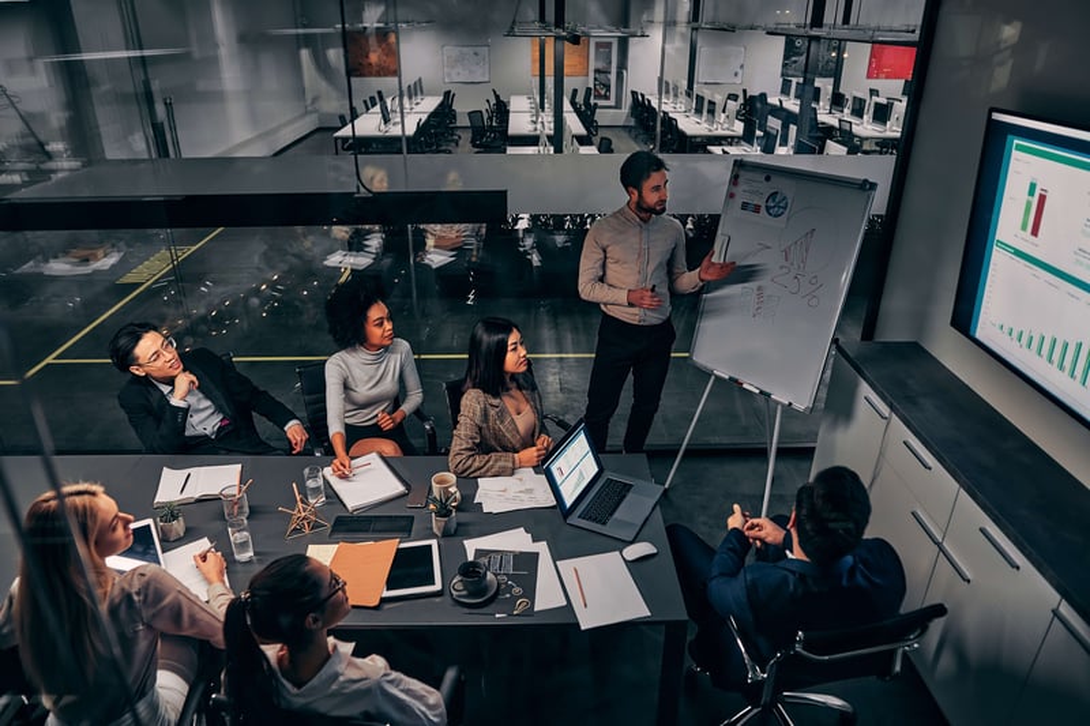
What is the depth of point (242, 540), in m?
2.543
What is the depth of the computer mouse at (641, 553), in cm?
259.2
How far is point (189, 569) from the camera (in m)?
2.508
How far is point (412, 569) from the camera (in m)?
2.496
